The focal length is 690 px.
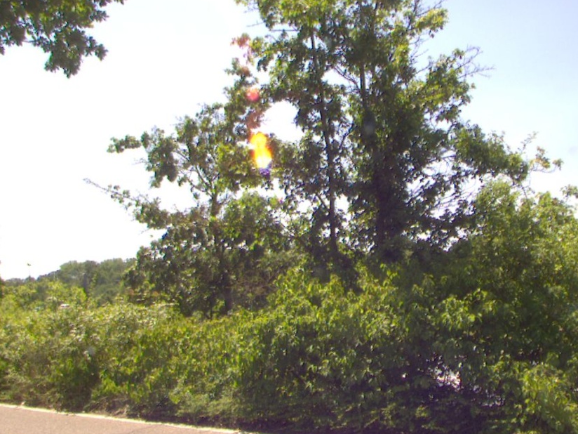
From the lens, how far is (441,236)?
8830 millimetres

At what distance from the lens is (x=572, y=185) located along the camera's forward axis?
28.6ft

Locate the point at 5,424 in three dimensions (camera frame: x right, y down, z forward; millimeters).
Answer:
(-3311, 2325, 7893)

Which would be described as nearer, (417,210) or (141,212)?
(417,210)

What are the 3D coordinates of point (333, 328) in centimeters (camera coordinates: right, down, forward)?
(45, 107, 679)

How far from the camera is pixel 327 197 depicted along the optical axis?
343 inches

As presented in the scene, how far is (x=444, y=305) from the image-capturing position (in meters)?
6.30

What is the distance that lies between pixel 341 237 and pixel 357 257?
1.24 ft

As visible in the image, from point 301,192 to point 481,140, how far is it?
2.18m

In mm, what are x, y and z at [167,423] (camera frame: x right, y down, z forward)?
(-1348, 2202, 7480)

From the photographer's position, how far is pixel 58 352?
384 inches

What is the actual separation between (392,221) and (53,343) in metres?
5.08

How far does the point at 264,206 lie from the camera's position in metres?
9.98

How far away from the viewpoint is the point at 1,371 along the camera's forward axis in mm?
10077

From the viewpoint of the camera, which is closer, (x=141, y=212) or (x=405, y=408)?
(x=405, y=408)

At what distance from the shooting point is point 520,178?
7.69 m

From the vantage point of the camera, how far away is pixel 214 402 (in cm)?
741

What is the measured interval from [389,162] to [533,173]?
1813 millimetres

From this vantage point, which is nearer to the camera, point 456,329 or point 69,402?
point 456,329

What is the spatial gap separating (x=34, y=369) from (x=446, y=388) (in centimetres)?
602

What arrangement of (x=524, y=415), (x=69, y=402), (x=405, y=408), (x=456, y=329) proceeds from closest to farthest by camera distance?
(x=524, y=415) → (x=456, y=329) → (x=405, y=408) → (x=69, y=402)

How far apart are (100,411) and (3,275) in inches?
537

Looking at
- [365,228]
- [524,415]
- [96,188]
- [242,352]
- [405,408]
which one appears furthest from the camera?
[96,188]
